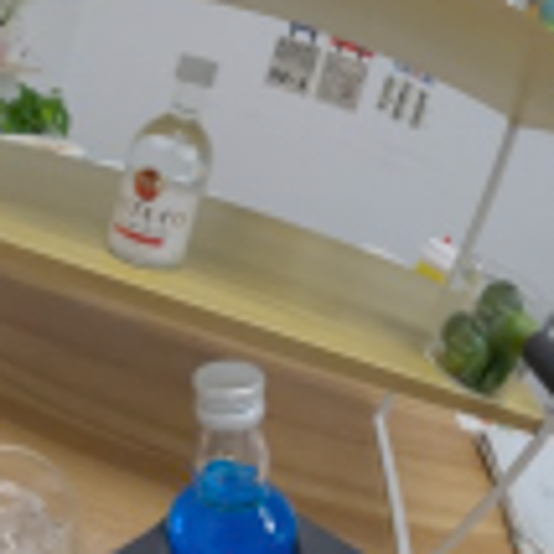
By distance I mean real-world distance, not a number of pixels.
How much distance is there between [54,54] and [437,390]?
6.811 ft

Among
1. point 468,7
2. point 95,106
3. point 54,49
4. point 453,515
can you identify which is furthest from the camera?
point 95,106

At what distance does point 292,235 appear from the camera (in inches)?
13.43

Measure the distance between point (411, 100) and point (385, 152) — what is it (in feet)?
0.893

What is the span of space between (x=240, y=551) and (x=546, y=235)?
2.429 metres

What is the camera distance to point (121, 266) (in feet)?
0.648

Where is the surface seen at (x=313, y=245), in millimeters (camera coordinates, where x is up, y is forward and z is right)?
(23, 337, 27)

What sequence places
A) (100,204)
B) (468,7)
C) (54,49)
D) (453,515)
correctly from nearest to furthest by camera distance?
(468,7) < (100,204) < (453,515) < (54,49)

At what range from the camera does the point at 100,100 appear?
1870 millimetres

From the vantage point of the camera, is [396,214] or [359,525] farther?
[396,214]

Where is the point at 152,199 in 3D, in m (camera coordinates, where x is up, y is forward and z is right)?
(0.034, 0.189, -0.053)

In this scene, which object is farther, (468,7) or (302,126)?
(302,126)

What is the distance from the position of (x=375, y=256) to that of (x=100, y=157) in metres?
1.906

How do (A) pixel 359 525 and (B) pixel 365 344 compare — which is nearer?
(B) pixel 365 344

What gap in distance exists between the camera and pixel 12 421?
27.2 cm

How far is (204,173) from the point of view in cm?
19.6

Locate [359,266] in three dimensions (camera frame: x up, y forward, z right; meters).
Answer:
(0.008, 0.331, 0.061)

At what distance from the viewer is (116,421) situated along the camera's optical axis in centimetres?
31.7

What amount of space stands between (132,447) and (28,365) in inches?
4.69

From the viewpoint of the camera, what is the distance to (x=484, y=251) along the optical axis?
2.086m

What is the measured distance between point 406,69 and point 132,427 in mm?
1942

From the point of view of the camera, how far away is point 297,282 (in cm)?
25.7

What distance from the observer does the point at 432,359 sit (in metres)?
0.221
